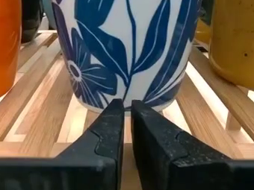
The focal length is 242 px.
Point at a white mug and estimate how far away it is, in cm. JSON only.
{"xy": [128, 16], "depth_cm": 11.2}
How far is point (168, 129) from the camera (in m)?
0.074
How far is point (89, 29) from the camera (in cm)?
11.9
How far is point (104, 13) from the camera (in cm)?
11.3
